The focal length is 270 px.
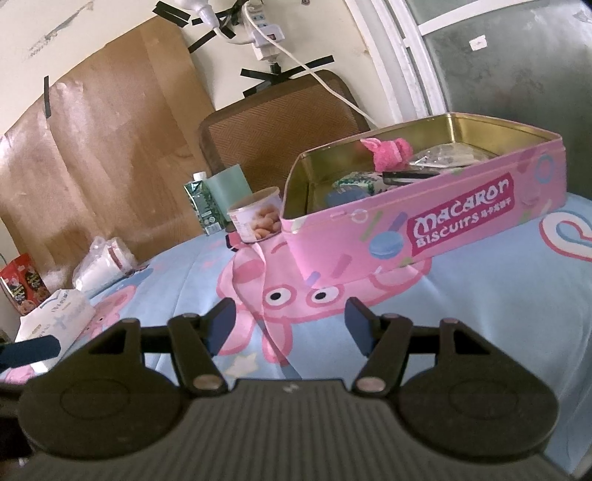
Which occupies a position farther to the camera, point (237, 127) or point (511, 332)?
point (237, 127)

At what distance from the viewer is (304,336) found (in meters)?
0.195

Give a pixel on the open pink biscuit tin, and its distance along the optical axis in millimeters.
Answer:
[426,226], 200 millimeters

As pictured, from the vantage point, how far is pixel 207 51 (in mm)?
506

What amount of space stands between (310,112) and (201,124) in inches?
9.63

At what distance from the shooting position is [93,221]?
0.580 m

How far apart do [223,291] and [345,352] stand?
0.162 meters

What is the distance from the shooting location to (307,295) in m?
0.239

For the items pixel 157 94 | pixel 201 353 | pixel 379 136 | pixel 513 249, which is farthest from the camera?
pixel 157 94

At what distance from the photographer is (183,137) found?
560 mm

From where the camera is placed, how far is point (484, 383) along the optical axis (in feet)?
0.152

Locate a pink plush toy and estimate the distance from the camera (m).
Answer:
(389, 152), 0.346 m

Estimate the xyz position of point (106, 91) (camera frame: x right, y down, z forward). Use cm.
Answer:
(-42.9, -34.4, 47.1)

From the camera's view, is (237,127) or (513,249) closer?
(513,249)

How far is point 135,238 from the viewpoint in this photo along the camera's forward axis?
0.613 metres

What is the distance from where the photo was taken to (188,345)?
7.2 centimetres

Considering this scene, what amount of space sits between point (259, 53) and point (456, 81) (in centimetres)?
41.0

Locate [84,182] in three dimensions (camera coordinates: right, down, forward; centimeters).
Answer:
(-51.2, -13.9, 54.1)

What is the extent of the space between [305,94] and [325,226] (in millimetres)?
459
